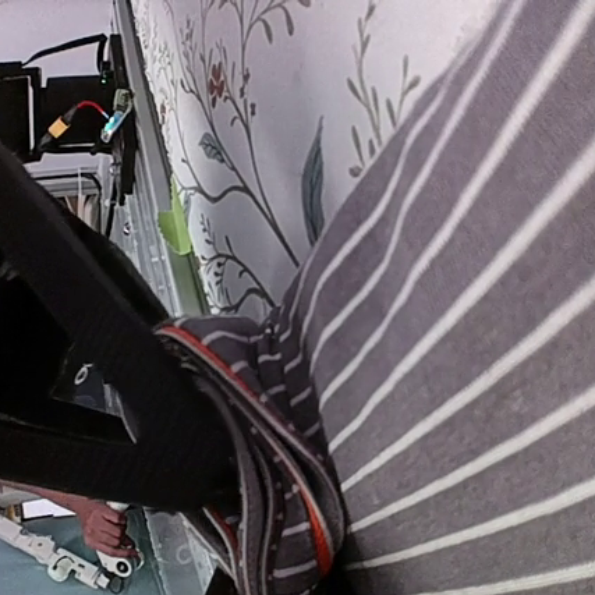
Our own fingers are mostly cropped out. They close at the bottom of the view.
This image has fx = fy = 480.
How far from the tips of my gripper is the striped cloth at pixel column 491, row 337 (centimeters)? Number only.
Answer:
7.1
